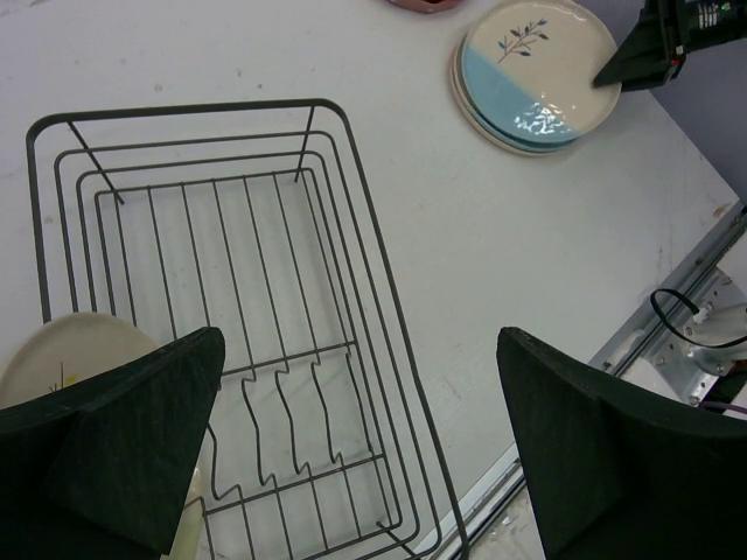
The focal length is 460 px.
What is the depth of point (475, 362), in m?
0.495
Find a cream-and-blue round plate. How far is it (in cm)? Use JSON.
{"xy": [535, 53], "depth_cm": 58.6}
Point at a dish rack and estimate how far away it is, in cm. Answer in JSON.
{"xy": [184, 218], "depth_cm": 44.7}
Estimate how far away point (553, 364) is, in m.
0.108
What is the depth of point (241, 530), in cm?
38.6
